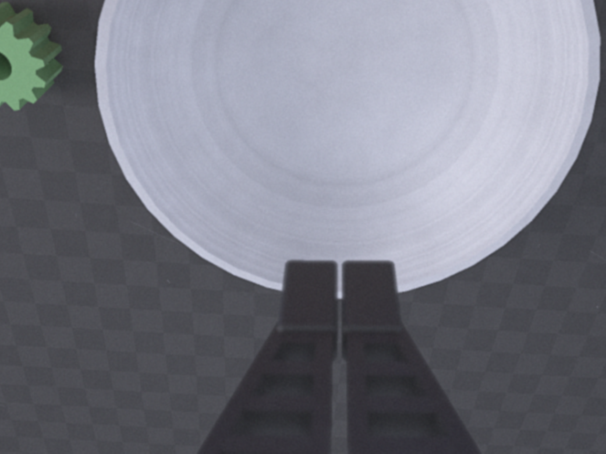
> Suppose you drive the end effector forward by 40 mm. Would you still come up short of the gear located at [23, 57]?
yep
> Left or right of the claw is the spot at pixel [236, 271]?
left
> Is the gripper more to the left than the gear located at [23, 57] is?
nope
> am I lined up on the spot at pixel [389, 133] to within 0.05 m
yep
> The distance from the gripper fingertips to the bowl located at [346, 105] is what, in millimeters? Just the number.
106
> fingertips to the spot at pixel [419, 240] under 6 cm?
nope
